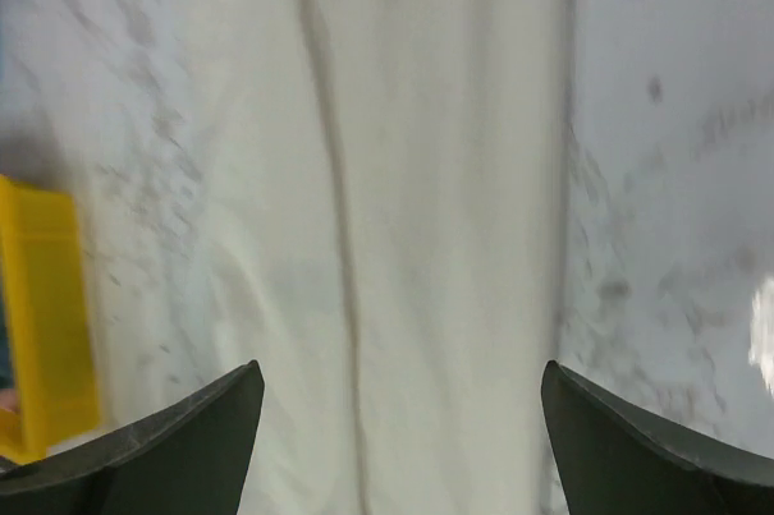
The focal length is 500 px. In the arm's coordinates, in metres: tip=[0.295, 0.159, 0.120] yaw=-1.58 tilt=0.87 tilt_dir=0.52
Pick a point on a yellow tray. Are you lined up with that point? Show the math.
Yellow tray: pixel (41, 265)
Spot straight below the gripper: (521, 320)
Offset right in the image: about -0.397 m
Offset up in the image: about 0.020 m
Image right, in the arm's axes = (cos(yaw), sin(yaw)) = (cos(-1.58), sin(-1.58)) = (-0.009, -1.000)
Image up, in the arm's axes = (-sin(yaw), cos(yaw)) = (1.000, -0.009)
Move = offset right * image right + offset up * image up = -0.397 * (-0.009, -1.000) + 0.020 * (1.000, -0.009) = (0.024, 0.397) m
Target = tip + move = (0.295, 0.159) + (0.024, 0.397) = (0.319, 0.556) m
Distance to move = sqrt(0.024^2 + 0.397^2) = 0.398 m
Lined up (within 0.02 m)? 0.398 >= 0.02, so no
